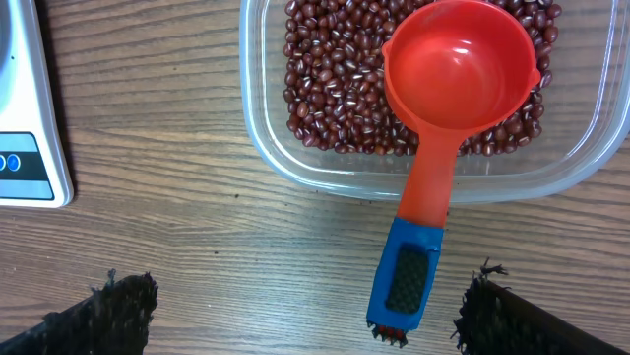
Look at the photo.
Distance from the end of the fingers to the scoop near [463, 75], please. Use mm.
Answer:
Approximately 129 millimetres.
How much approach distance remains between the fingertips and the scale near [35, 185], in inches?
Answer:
6.0 inches.
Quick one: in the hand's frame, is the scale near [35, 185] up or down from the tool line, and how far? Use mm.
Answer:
40 millimetres down.
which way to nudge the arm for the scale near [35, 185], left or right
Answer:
Left.
